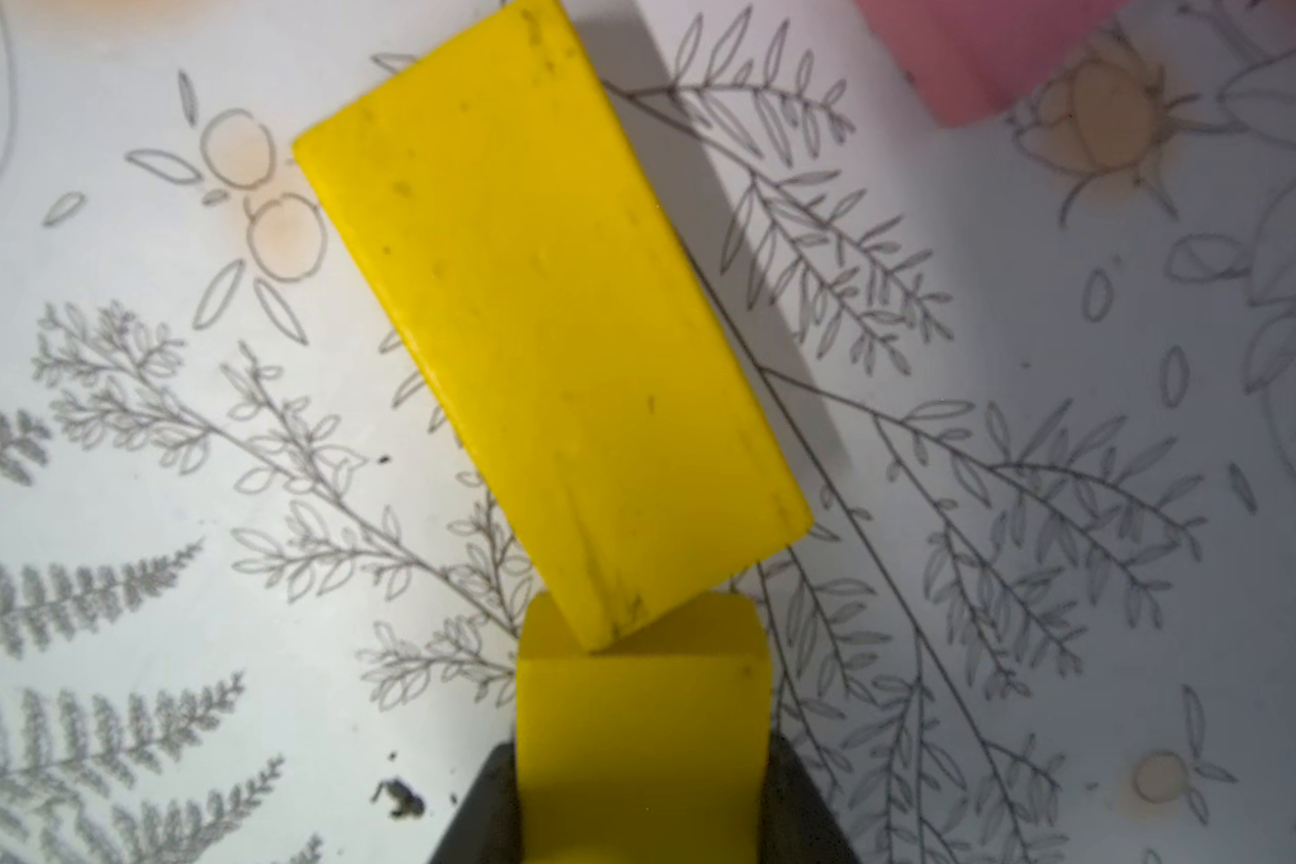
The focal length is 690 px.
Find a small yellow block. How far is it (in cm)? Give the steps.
Location: (639, 757)
Endpoints: (518, 793), (761, 793)
Span in the image = 761 - 518 = 243 px
True span ≈ 2.8 cm
Distance = focal length · true span / span in the image = 690 · 2.8 / 243 = 8.0 cm
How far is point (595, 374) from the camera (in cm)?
7.3
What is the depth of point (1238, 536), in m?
0.097
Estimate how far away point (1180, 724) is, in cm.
10.2
